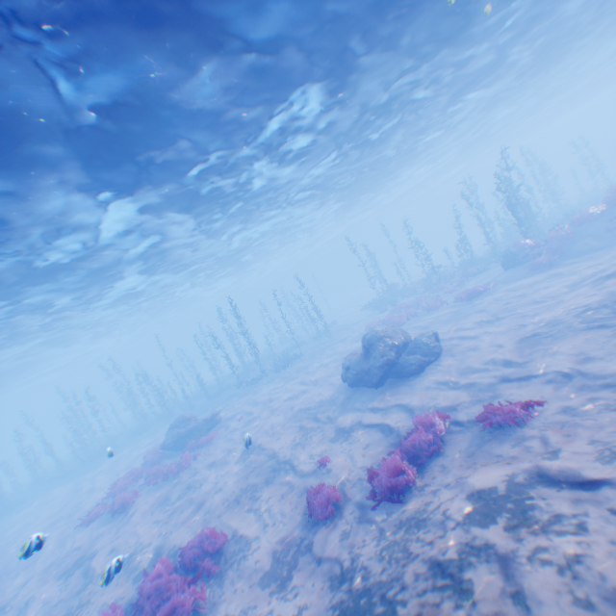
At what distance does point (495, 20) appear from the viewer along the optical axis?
14.1 metres

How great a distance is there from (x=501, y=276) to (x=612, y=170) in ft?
172

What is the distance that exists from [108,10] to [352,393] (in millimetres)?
15163

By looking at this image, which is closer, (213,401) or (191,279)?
(213,401)

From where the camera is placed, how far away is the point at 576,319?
414 inches

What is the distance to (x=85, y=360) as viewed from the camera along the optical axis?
61.1 meters

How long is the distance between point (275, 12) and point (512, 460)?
12.2 metres

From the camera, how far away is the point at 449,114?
2397cm

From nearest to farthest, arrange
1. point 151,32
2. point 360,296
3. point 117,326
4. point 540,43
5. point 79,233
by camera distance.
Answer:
point 151,32
point 79,233
point 540,43
point 117,326
point 360,296

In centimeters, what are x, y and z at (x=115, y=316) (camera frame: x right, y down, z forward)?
(-2211, 94, 3547)

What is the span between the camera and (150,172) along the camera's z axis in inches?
491

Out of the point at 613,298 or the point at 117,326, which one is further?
the point at 117,326

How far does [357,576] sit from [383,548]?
67 centimetres

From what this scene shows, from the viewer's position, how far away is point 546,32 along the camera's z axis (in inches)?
711

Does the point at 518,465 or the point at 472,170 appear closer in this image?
the point at 518,465

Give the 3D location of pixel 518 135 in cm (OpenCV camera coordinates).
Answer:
(3659, -3006, 5359)

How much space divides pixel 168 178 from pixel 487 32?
54.4 feet

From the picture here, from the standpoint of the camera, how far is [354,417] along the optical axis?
42.2ft

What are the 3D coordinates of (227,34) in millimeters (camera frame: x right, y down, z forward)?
(-2151, -7328, 8242)

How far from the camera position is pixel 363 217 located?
57.7 meters

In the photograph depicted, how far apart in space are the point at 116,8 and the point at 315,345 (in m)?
28.0

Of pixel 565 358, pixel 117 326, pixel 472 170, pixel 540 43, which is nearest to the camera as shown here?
pixel 565 358

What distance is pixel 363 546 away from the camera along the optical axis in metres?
6.39
